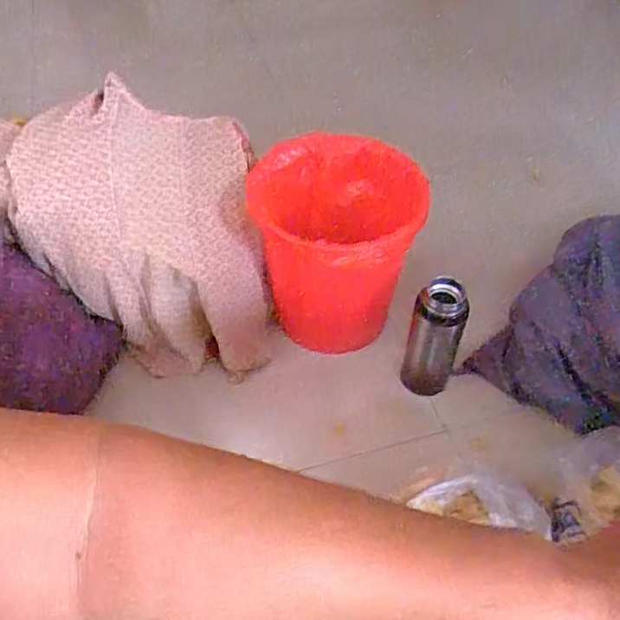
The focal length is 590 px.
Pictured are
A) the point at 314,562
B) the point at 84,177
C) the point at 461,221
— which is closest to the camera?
the point at 314,562

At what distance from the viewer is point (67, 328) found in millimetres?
919

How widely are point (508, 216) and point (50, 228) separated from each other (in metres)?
0.856

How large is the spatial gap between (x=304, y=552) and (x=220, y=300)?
66.6 centimetres

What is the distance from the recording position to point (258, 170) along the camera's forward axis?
34.41 inches

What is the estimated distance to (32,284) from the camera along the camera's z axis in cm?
87.7

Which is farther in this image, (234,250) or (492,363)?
(492,363)

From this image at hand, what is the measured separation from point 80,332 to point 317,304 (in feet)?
1.219

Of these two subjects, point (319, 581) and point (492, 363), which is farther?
point (492, 363)

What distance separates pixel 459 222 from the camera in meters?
1.222

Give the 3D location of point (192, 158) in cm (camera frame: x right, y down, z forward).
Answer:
(-17.6, -22.6, 88.4)

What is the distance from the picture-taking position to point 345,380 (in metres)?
0.943

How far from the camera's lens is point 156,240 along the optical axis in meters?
0.834

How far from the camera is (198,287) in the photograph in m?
0.872

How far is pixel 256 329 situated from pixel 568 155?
0.657 metres

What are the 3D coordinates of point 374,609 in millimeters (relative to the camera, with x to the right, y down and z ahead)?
(27, 126, 248)

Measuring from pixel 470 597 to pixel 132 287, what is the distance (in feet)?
2.391

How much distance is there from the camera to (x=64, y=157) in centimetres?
84.3

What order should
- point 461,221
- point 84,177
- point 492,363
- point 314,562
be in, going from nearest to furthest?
point 314,562
point 84,177
point 492,363
point 461,221

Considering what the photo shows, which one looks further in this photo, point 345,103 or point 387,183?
point 345,103

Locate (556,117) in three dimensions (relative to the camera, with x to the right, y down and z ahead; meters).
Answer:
(0.423, -0.331, 1.013)

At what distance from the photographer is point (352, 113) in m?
1.384
